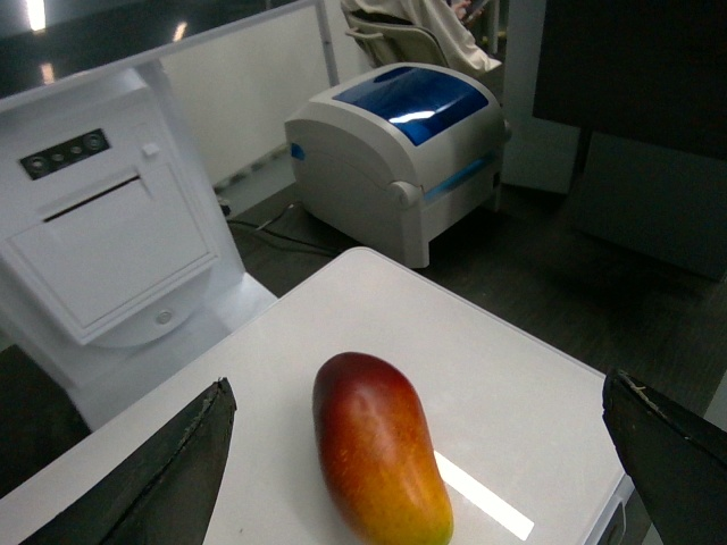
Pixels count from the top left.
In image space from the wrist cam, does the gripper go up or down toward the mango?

Down in the wrist-cam view.

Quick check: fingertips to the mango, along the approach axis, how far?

61 mm more.

